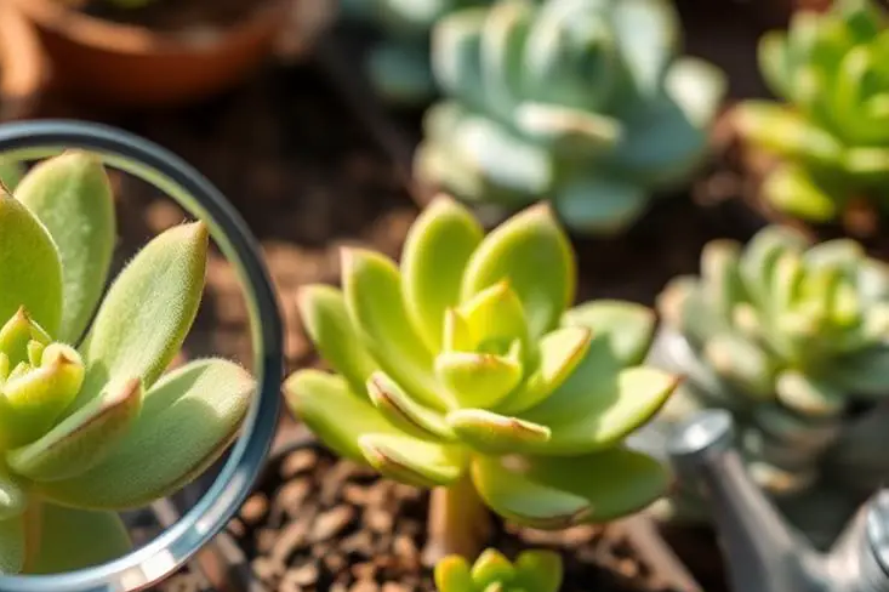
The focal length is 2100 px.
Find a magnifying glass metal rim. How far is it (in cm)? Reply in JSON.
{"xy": [239, 455], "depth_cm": 33.0}
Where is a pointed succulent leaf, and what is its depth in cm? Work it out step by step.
Position in the image: (165, 439)
Opposite edges: (68, 506), (248, 374)
Size in pixels = √((248 − 68)² + (506 − 374)²) = 223 px
True size ≈ 3.6 cm
Depth = focal length × true size / size in pixels = 2100 × 3.6 / 223 = 33.9 cm
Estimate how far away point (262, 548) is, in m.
0.406
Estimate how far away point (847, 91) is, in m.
0.481
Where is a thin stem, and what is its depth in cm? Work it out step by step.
Position in the image: (456, 522)
Opposite edges: (434, 564), (469, 476)
Size in pixels = √((469 − 434)² + (564 − 476)²) = 95 px
True size ≈ 1.8 cm
Depth = focal length × true size / size in pixels = 2100 × 1.8 / 95 = 39.8 cm
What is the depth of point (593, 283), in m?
0.498
